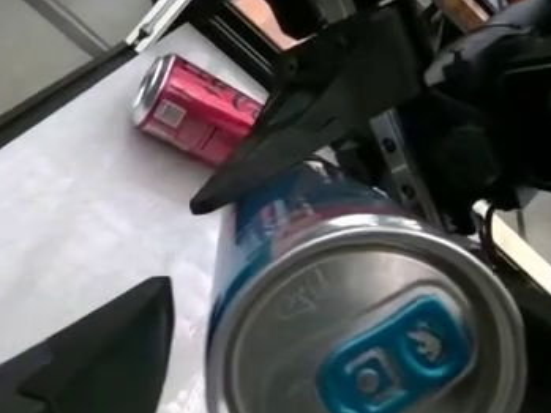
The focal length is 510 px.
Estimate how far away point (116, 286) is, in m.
0.329
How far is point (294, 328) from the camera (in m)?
0.082
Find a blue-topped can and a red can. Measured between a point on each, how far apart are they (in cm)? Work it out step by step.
Blue-topped can: at (365, 353), depth ~ 8.0 cm
Red can: at (193, 111), depth ~ 39.1 cm
Gap across the image ~ 12.4 cm
Depth gap = 39.1 - 8.0 = 31.1 cm
Total distance = sqrt(gap across the image**2 + depth gap**2) = sqrt(12.4**2 + 31.1**2) = 33.5 cm
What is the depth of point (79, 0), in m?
1.512
